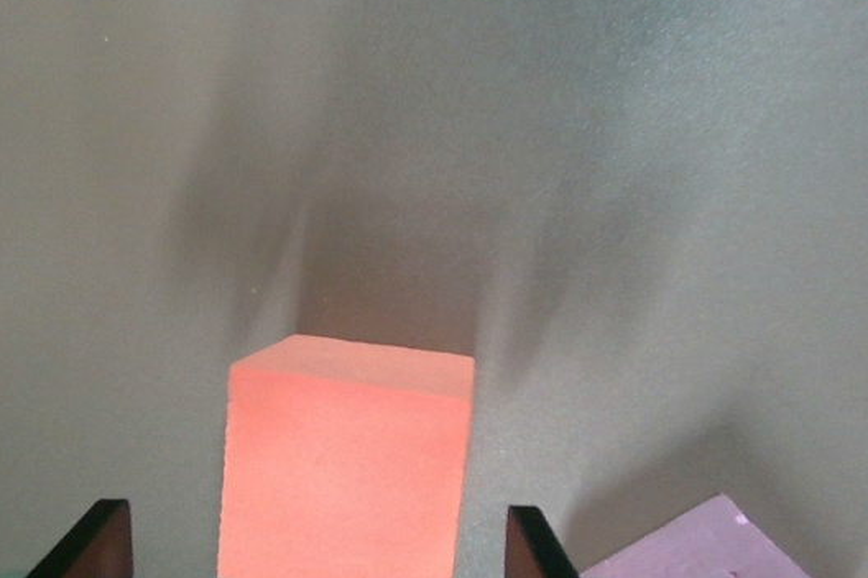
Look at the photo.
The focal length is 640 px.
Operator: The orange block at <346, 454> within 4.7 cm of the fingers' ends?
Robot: Yep.
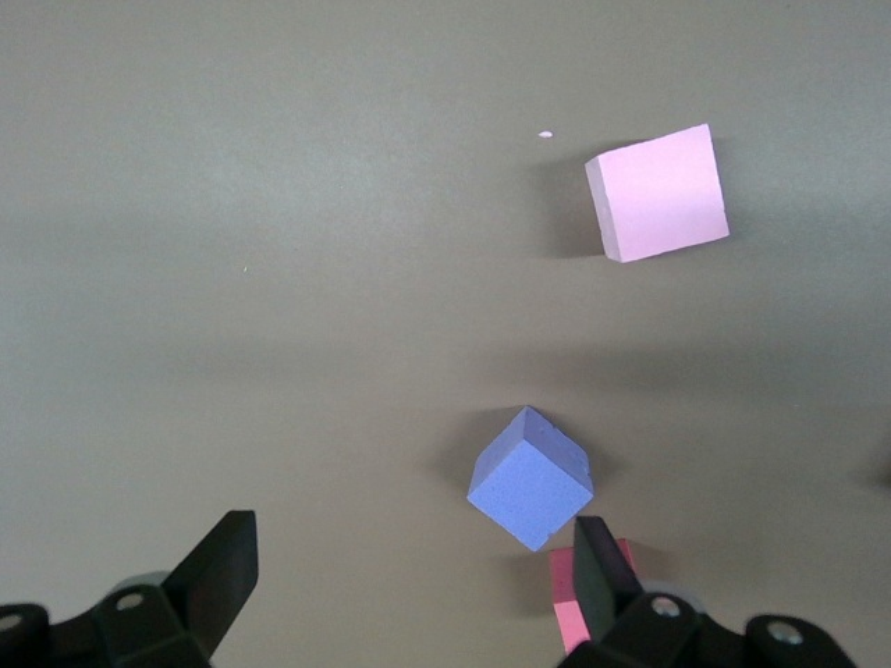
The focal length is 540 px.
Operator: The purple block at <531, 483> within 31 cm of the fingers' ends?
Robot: Yep.
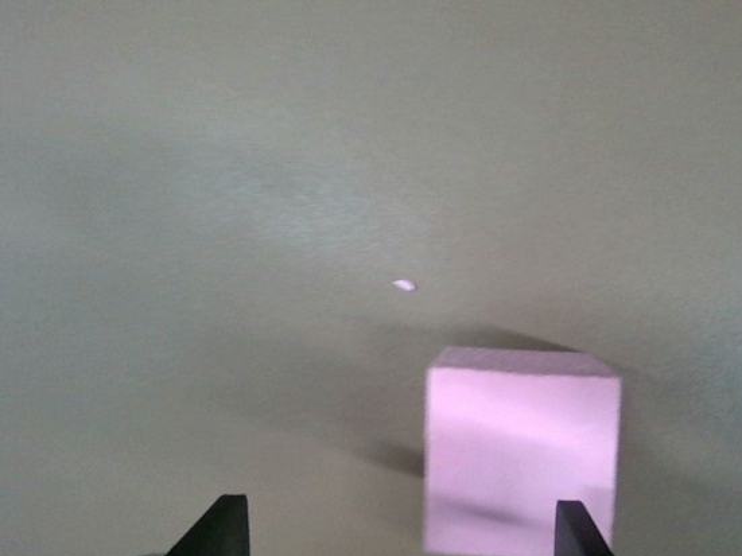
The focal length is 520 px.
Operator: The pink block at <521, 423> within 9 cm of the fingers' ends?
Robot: Yep.
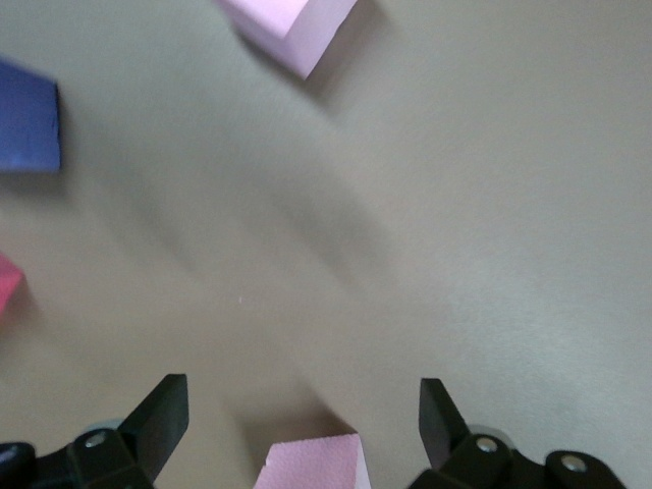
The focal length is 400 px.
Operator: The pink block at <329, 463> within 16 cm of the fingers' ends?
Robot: Yep.
